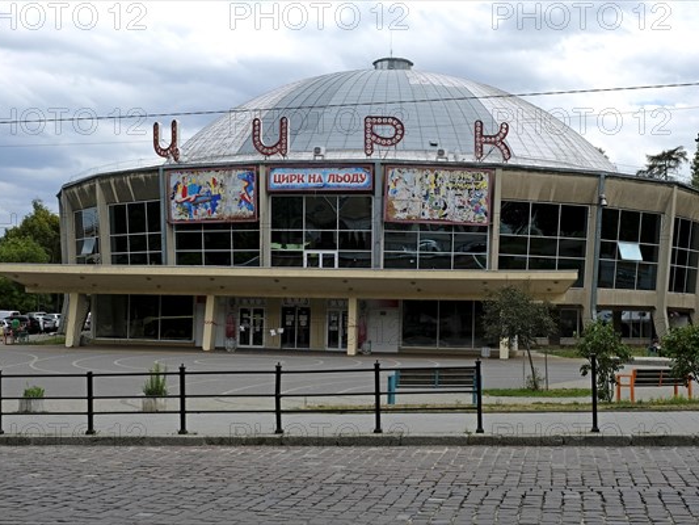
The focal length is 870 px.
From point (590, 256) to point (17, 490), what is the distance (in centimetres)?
4484

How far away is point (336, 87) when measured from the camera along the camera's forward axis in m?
62.0

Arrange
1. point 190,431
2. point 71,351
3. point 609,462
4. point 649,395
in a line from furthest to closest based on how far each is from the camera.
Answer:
point 71,351 > point 649,395 > point 190,431 > point 609,462

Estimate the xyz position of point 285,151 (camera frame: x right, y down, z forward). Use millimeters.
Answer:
(-3630, -6263, 49038)

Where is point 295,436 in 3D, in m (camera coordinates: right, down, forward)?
(-0.87, 2.80, 13.97)

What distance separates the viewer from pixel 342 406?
758 inches

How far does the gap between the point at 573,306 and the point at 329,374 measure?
87.8 feet

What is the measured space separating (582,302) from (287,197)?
18.5 meters

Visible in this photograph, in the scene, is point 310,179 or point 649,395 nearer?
point 649,395

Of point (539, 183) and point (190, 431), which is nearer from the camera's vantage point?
point (190, 431)

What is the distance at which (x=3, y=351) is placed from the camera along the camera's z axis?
151 feet

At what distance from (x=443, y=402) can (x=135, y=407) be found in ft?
23.9

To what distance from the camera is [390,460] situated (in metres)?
12.2

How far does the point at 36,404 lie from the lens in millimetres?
18441

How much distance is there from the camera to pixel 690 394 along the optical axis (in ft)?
70.0

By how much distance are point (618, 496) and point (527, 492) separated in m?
0.94

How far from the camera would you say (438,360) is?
136ft

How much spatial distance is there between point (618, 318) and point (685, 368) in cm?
3788

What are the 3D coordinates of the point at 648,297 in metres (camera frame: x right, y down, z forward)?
(18.24, 2.12, 52.73)

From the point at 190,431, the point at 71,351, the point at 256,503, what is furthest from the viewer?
the point at 71,351

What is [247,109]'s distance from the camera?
200 ft

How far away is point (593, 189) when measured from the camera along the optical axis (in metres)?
50.5

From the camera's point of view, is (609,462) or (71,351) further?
(71,351)
